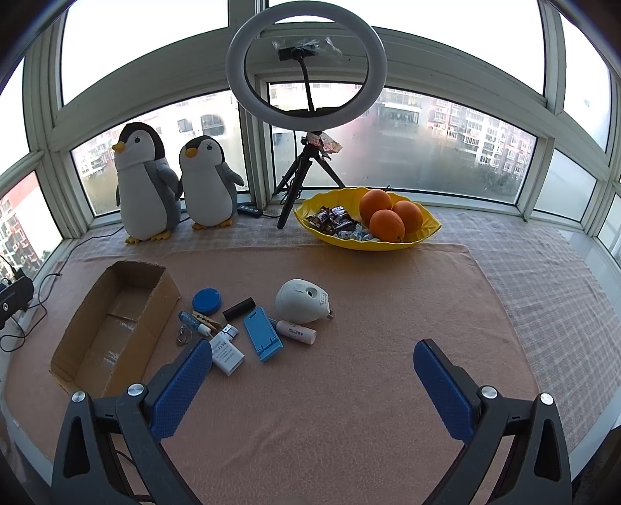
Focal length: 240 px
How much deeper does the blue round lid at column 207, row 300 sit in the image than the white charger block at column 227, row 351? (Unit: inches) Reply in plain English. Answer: Roughly 3.1 inches farther from the camera.
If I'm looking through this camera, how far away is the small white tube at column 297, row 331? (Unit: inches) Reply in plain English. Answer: It's 12.4 inches away.
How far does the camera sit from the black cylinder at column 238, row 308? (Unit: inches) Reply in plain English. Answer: The depth is 13.8 inches.
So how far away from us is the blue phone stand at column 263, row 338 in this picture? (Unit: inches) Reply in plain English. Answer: It's roughly 12.4 inches from the lens.
